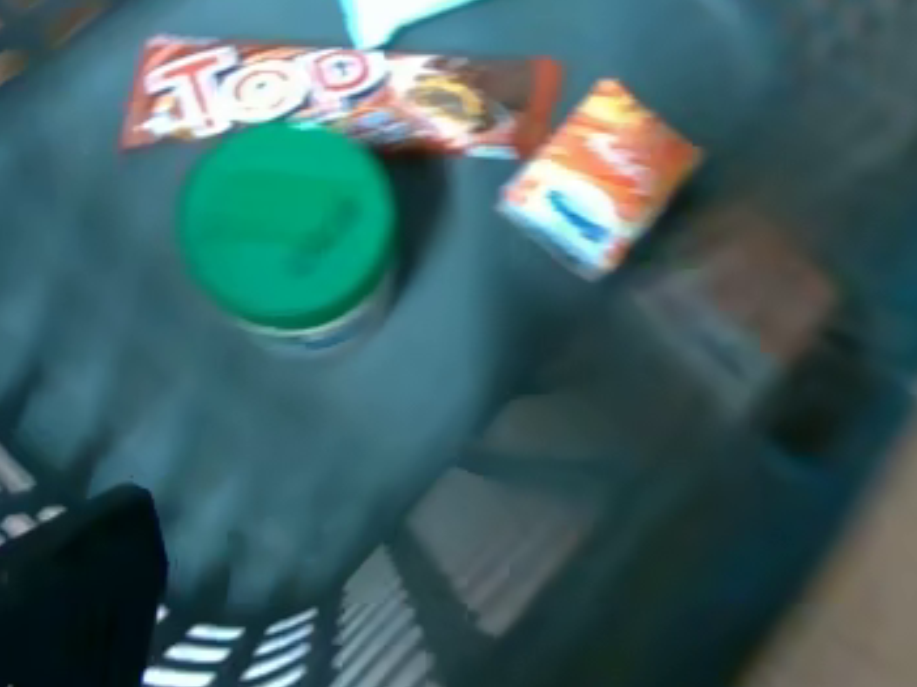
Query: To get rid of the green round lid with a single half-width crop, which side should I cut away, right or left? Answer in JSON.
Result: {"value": "left"}
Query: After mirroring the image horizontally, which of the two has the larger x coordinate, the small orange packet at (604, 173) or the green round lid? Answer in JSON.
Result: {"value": "the green round lid"}
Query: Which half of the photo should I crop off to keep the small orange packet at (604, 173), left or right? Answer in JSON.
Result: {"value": "left"}
